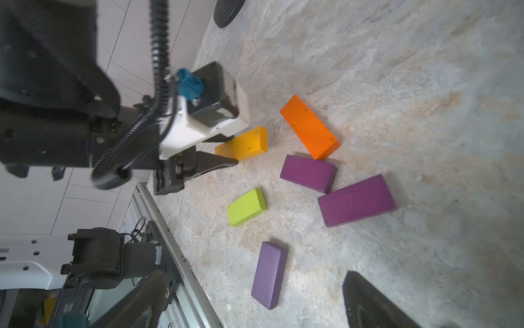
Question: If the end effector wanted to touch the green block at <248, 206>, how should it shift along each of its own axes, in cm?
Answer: Left: 0.9 cm / down: 6.5 cm / forward: 14.8 cm.

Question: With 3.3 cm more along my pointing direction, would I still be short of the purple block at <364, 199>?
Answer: Yep.

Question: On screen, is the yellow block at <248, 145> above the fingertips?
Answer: Yep.

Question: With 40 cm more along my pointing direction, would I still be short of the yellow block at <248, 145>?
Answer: Nope.

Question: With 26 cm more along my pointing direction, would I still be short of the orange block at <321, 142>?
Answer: Nope.

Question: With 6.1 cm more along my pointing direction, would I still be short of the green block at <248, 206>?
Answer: Yep.

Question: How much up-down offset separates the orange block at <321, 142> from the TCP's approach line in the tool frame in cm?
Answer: Up: 2.5 cm.

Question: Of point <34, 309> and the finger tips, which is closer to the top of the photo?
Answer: The finger tips.

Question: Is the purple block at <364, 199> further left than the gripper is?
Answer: Nope.

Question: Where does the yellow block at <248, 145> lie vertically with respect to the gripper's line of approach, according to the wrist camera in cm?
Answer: Up: 1.0 cm.

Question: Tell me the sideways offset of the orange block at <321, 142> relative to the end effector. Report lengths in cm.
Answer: Right: 7.3 cm.

